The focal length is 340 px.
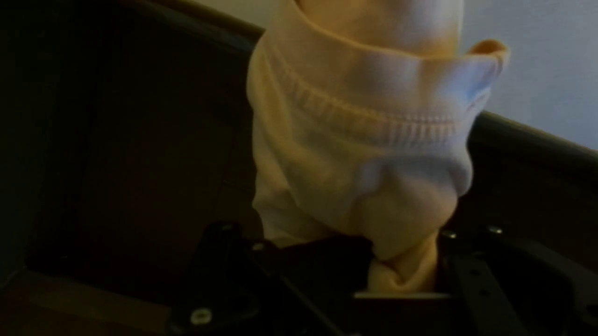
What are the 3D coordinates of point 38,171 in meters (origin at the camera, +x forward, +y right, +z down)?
(0.334, -0.257, 0.002)

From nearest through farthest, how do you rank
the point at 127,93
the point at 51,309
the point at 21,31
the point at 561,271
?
the point at 561,271 < the point at 21,31 < the point at 51,309 < the point at 127,93

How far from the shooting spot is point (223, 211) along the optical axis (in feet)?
1.40

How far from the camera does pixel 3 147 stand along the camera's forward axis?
0.926 feet

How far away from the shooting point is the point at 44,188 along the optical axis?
35.1 centimetres

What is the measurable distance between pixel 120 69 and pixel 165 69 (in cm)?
4.9

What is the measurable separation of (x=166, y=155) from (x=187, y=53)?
11.9 centimetres

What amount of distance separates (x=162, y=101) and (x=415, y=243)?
34.5 cm

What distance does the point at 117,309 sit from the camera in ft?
1.15

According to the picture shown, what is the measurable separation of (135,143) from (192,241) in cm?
14.0

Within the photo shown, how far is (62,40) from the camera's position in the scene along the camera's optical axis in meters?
0.31

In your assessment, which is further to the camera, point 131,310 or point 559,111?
point 559,111

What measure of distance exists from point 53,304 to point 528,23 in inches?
22.90

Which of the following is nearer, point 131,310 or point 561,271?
point 561,271

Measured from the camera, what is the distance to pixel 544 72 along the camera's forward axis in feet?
1.31

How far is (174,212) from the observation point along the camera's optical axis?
1.399ft

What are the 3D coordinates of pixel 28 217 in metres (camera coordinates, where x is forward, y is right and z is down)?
(0.340, -0.271, 0.048)

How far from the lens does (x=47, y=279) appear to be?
35.8cm

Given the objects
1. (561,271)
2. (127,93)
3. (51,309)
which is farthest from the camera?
(127,93)

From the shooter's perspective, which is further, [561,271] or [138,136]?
[138,136]

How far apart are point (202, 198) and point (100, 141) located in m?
0.13

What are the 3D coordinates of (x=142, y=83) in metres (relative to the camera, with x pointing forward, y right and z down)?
(0.379, -0.177, -0.095)

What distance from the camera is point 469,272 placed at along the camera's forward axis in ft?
0.31
